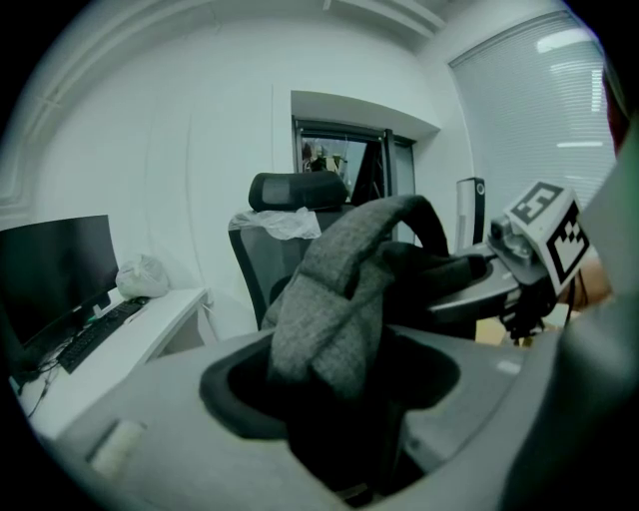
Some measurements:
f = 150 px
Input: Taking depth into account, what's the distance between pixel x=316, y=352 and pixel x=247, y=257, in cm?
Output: approx. 50.3 cm
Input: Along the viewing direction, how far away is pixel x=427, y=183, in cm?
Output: approx. 109.2 cm
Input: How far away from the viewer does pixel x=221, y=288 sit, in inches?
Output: approx. 27.8 in
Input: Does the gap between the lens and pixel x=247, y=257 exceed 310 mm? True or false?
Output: true
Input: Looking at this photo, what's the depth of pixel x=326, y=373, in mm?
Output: approx. 68 mm
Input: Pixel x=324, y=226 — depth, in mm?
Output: approx. 554 mm
